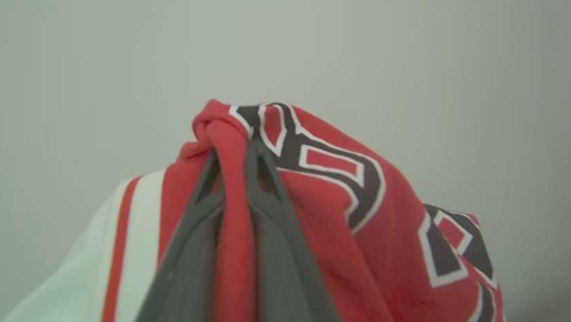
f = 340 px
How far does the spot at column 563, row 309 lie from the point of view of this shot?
27.9 inches
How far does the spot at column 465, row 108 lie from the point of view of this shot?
22.0 inches
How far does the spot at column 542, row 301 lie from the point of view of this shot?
26.8 inches
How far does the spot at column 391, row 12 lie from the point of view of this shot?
19.4 inches
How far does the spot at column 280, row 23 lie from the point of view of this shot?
17.1 inches
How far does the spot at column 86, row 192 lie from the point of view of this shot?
14.6 inches
